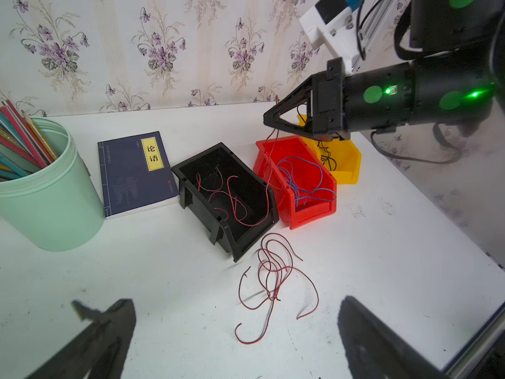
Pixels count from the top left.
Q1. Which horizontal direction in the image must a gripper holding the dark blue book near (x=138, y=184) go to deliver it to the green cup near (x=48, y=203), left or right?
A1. Left

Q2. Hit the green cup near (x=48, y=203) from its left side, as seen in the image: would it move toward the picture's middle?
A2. Yes

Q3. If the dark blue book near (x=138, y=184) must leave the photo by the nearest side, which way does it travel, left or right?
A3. Left

